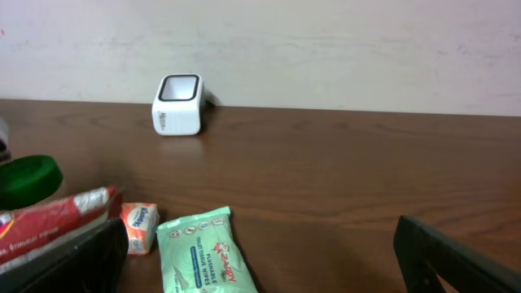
- From the camera's perspective, if the gripper moves sideways to knock the white barcode scanner aside, is the gripper side farthest from the white barcode scanner its right or left?
- Right
- A pointer held at the white barcode scanner should indicate the green-lidded jar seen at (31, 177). Which way in the image does it aim horizontally, right or left?
- Left
- If you slide a sheet of paper up over the printed photo from its bottom edge, which of the white barcode scanner or the green-lidded jar gets hidden first?
- The green-lidded jar
- If the items were numbered upward starting from the bottom of the picture, which of the white barcode scanner or the green-lidded jar gets the smaller number?
- The green-lidded jar
